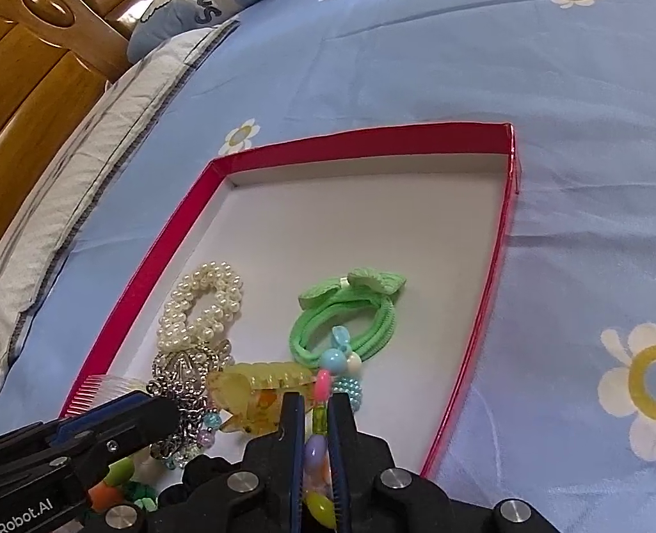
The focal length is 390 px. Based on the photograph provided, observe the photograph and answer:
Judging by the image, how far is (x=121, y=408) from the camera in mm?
149

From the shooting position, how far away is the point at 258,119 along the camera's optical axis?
334 mm

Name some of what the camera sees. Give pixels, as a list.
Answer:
- green elastic hair tie (344, 311)
- multicoloured plastic bead string (320, 461)

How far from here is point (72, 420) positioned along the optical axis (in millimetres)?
148

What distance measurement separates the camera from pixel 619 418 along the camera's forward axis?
0.09 metres

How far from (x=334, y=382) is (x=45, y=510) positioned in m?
0.11

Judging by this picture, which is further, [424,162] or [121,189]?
[121,189]

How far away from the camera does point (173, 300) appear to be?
0.23 meters

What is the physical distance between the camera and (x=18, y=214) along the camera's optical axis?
2.063 ft

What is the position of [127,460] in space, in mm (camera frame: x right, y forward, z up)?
(-102, 165, -98)

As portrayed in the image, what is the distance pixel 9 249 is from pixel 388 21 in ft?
1.84

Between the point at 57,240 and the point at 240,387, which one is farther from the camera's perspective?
the point at 57,240

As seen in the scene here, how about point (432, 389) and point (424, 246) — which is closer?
point (432, 389)

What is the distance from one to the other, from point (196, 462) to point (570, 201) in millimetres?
194

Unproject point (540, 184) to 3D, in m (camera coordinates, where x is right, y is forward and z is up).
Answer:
(0.096, 0.158, 0.039)

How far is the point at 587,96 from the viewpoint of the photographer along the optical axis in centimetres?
16.6

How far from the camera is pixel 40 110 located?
0.70 meters

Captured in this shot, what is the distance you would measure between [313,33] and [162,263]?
31.8 cm
